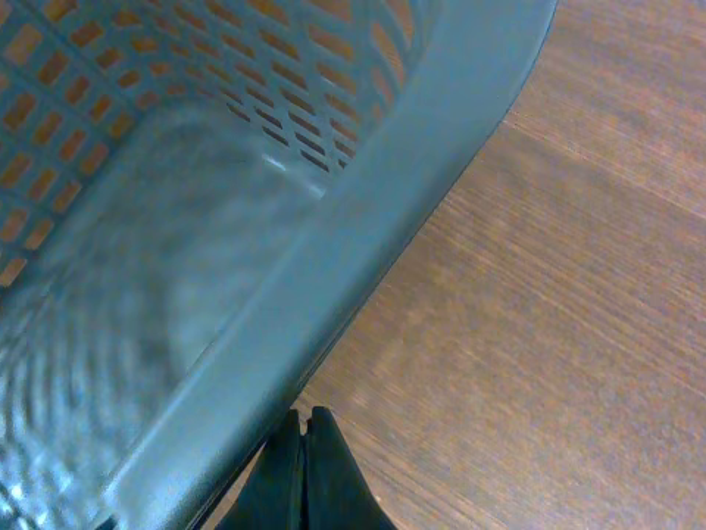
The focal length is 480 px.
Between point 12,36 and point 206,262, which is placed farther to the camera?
point 206,262

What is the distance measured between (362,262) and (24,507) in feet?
1.271

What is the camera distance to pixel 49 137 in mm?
300

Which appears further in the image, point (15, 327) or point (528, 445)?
point (15, 327)

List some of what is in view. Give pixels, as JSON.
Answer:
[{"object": "basket", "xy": [324, 280]}]

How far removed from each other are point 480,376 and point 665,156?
0.201 m

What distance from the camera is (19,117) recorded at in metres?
0.274

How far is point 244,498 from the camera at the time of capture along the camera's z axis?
62 millimetres

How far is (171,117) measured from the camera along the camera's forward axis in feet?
1.178

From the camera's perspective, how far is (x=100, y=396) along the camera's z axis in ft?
1.101

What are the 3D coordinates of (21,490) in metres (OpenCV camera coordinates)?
(-0.246, 0.168, 0.331)

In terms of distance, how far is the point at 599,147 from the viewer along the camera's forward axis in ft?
1.176

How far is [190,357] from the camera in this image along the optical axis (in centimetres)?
33.3

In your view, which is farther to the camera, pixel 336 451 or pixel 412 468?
pixel 412 468

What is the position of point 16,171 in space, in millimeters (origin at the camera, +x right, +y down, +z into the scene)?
(-223, -62, 296)

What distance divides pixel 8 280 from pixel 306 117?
0.854 ft

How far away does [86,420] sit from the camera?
0.334 meters

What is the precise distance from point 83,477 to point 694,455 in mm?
408
